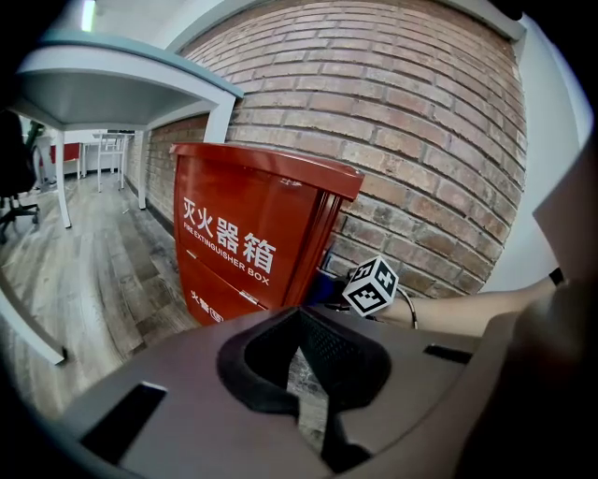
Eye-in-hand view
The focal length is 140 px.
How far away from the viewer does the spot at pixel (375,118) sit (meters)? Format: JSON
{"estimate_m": 0.251}

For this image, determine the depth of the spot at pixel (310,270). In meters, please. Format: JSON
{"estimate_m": 0.160}

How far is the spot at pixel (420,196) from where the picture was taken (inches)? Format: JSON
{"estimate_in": 10.4}

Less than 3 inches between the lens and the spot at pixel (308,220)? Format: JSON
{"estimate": false}

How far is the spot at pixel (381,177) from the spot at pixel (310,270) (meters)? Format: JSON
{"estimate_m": 0.285}

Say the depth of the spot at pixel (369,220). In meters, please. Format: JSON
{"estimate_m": 0.327}

